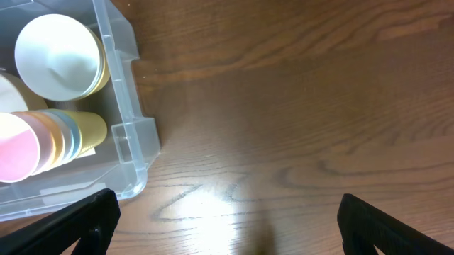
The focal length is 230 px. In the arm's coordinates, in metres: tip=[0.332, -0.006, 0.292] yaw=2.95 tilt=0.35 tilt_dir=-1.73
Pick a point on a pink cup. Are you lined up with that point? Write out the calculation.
Pink cup: pixel (19, 142)
Going straight down, the gripper lands at: (228, 133)
Gap right in the picture ≈ -0.221 m
Gap up in the picture ≈ 0.006 m (measured in the arm's xy plane; from this camera angle, the point appears below the landing spot)
Picture right, in the arm's axes = (cos(yaw), sin(yaw)) = (cos(2.95), sin(2.95)) = (-0.982, 0.190)
Picture up, in the arm's axes = (-sin(yaw), cos(yaw)) = (-0.190, -0.982)
Move = gap right × picture right + gap up × picture up = -0.221 × (-0.982, 0.190) + 0.006 × (-0.190, -0.982) = (0.216, -0.048) m
Target = tip + move = (0.332, -0.006) + (0.216, -0.048) = (0.548, -0.054) m
Distance to move = √(0.216² + (-0.048)²) = 0.221 m
Lined up (within 0.02 m)? 0.221 ≥ 0.02, so no
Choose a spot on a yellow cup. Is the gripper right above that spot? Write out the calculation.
Yellow cup: pixel (90, 122)
Going straight down, the gripper lands at: (228, 133)
Gap right in the picture ≈ -0.208 m
Gap up in the picture ≈ 0.021 m
Picture right, in the arm's axes = (cos(yaw), sin(yaw)) = (cos(2.95), sin(2.95)) = (-0.982, 0.190)
Picture up, in the arm's axes = (-sin(yaw), cos(yaw)) = (-0.190, -0.982)
Move = gap right × picture right + gap up × picture up = -0.208 × (-0.982, 0.190) + 0.021 × (-0.190, -0.982) = (0.200, -0.060) m
Target = tip + move = (0.332, -0.006) + (0.200, -0.060) = (0.532, -0.066) m
Distance to move = √(0.200² + (-0.060)²) = 0.209 m
Lined up (within 0.02 m)? 0.209 ≥ 0.02, so no
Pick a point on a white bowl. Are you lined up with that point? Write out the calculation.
White bowl: pixel (57, 53)
Going straight down, the gripper lands at: (228, 133)
Gap right in the picture ≈ -0.255 m
Gap up in the picture ≈ 0.125 m
Picture right, in the arm's axes = (cos(yaw), sin(yaw)) = (cos(2.95), sin(2.95)) = (-0.982, 0.190)
Picture up, in the arm's axes = (-sin(yaw), cos(yaw)) = (-0.190, -0.982)
Move = gap right × picture right + gap up × picture up = -0.255 × (-0.982, 0.190) + 0.125 × (-0.190, -0.982) = (0.227, -0.171) m
Target = tip + move = (0.332, -0.006) + (0.227, -0.171) = (0.559, -0.177) m
Distance to move = √(0.227² + (-0.171)²) = 0.284 m
Lined up (within 0.02 m)? 0.284 ≥ 0.02, so no
